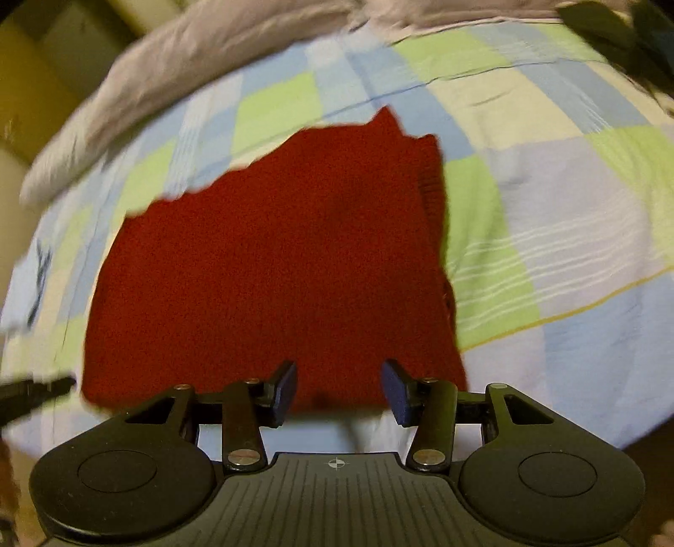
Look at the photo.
What's the distance from my viewpoint to the spot at pixel column 332, row 198? No need to be exact. Tell me briefly.
Around 285 mm.
Looking at this photo, would you say the spot at pixel column 396, row 56 is nearer to the camera than the spot at pixel column 331, row 252?
no
Tell me how far into the scene the spot at pixel column 332, row 267 sits, measured from the camera. No need to be exact. Tell me briefly.
Maybe 260 mm.
Is the spot at pixel column 321, row 420 nearer than 100 mm to the camera or not?
no
Which one is more in the foreground, the spot at pixel column 211, row 324 or the spot at pixel column 317, row 495? Tell me briefly.
The spot at pixel column 317, row 495.
Give the 3D distance separating the spot at pixel column 211, row 324 and the spot at pixel column 331, row 252. No need to be exact. Tell me briefly.
It comes to 127 mm.
